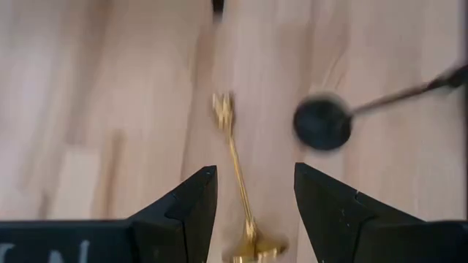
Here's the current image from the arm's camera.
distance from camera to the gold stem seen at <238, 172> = 27.1 centimeters
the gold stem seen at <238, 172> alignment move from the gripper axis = left 0.8 centimeters, down 7.8 centimeters
